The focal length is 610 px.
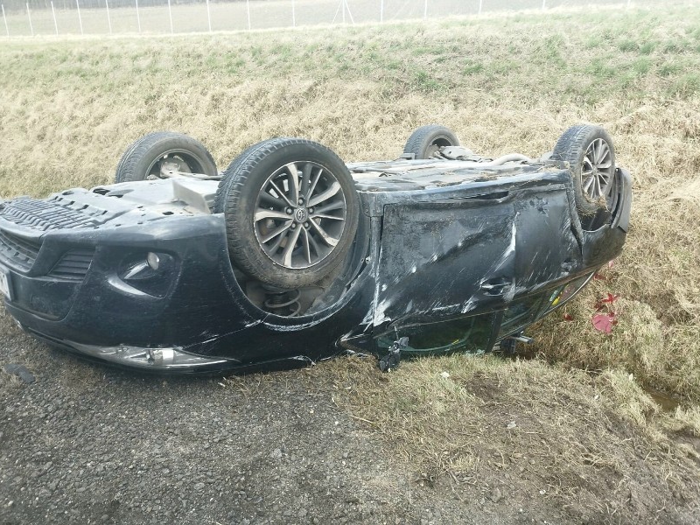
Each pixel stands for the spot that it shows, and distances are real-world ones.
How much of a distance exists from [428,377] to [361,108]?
857cm

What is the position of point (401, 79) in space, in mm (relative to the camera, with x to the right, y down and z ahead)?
(1027, -3682, 12194)

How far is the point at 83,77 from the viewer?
54.4ft

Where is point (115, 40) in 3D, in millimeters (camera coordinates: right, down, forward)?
(-7884, -7470, 20321)

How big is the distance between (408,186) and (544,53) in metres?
9.95

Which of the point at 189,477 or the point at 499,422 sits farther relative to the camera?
the point at 499,422

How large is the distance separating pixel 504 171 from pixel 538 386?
1.44 metres

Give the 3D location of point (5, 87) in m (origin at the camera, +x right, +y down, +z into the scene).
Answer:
(-9.84, -5.01, 17.20)

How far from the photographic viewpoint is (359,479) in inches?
100

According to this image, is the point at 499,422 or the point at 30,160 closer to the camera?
the point at 499,422

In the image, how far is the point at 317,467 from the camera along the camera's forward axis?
2.59 m

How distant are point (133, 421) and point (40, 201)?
144 cm

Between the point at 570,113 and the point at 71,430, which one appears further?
the point at 570,113

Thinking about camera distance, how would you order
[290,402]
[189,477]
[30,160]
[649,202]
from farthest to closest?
[30,160] → [649,202] → [290,402] → [189,477]

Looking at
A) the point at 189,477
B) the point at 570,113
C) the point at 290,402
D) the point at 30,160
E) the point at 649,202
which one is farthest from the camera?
the point at 30,160

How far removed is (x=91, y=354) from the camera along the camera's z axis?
2836 millimetres

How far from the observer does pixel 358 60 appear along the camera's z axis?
529 inches

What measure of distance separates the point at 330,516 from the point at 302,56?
13492 millimetres

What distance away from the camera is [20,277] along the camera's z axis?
276cm

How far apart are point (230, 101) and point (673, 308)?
9.89 metres

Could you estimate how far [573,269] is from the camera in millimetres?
4010

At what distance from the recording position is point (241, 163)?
8.77ft

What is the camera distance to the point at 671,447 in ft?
10.6
